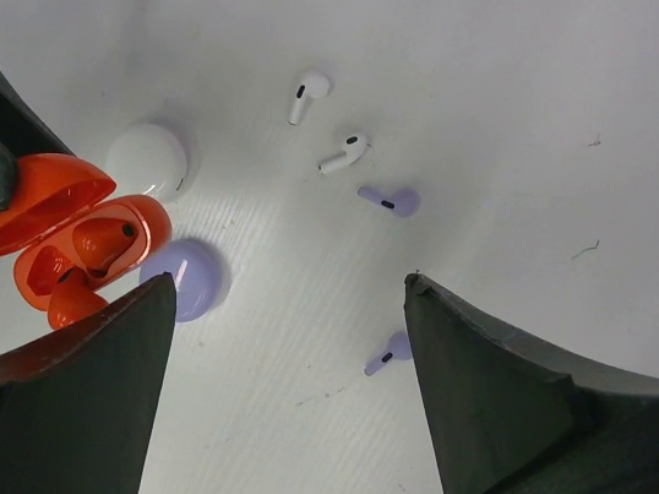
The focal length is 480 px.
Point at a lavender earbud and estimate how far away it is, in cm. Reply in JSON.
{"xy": [397, 349], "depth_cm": 27.8}
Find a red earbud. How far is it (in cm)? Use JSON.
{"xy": [101, 239], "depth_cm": 12.8}
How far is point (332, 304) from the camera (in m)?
0.288
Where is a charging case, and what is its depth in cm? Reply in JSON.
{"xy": [63, 190], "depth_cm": 11.7}
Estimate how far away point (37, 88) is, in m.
0.307
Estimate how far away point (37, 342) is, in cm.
9.2
